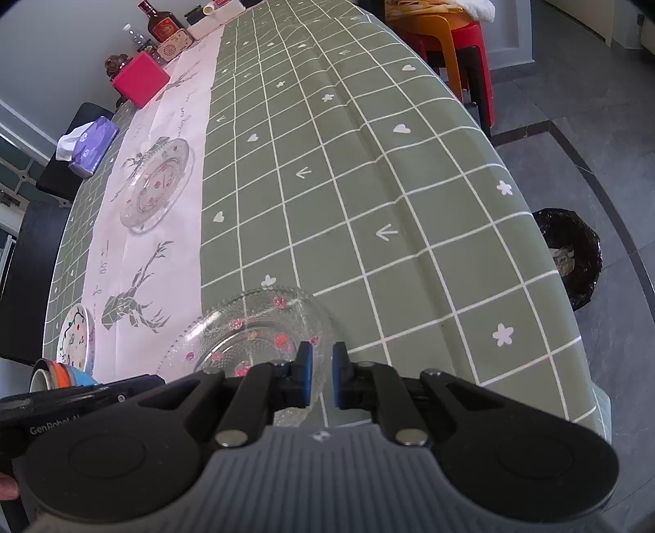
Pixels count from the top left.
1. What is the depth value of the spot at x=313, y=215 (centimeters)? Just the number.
25.0
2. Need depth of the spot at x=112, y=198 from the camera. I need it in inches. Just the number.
18.2
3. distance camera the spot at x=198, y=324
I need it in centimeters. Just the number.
21.6
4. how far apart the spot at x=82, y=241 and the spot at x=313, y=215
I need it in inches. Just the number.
20.3
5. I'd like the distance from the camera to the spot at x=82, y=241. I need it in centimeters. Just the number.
46.9
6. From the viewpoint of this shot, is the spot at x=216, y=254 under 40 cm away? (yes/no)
Yes
